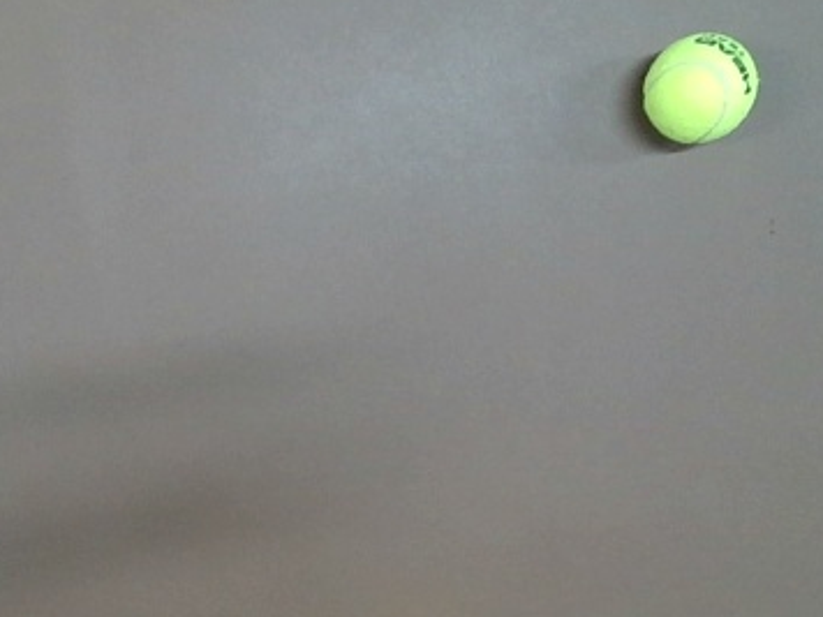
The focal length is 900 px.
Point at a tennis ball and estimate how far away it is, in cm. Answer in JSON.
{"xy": [703, 77], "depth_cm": 54.6}
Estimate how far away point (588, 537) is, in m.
0.668
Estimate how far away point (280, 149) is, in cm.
61.0
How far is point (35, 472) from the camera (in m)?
0.661
